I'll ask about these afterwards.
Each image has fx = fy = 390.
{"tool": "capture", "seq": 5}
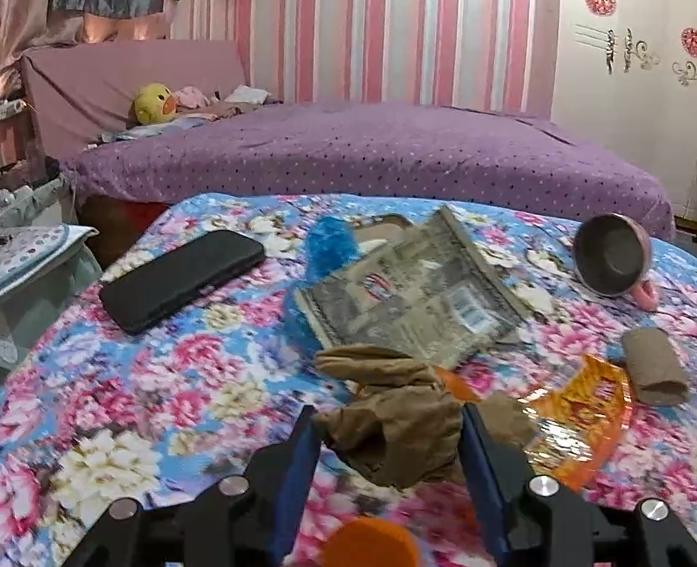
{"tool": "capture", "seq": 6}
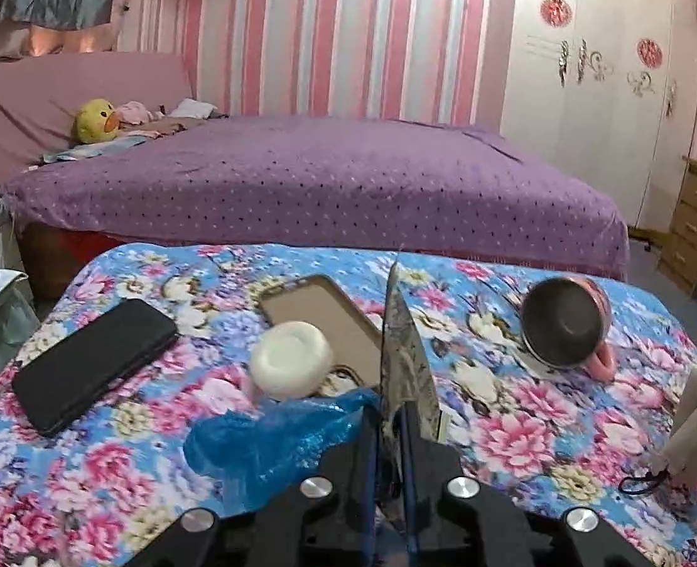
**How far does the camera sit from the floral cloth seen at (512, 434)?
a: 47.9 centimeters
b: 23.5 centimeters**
b: 23.5 centimeters

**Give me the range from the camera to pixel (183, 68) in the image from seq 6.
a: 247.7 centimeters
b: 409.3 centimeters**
a: 247.7 centimeters

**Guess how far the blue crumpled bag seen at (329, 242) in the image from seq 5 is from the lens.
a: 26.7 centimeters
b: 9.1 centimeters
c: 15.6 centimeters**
a: 26.7 centimeters

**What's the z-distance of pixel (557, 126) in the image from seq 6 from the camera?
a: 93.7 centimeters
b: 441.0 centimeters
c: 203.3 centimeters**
c: 203.3 centimeters

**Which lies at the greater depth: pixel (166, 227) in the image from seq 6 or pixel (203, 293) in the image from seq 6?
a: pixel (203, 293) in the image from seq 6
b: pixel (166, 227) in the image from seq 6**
b: pixel (166, 227) in the image from seq 6

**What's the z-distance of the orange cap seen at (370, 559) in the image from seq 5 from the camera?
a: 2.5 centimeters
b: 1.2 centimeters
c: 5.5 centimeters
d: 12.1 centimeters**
d: 12.1 centimeters

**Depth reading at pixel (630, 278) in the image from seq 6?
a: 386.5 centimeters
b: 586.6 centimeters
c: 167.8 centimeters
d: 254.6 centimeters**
c: 167.8 centimeters

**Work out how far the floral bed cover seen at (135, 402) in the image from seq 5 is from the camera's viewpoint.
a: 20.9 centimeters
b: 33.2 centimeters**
a: 20.9 centimeters

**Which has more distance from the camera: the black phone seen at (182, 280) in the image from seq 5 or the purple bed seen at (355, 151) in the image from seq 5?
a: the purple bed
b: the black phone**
a: the purple bed

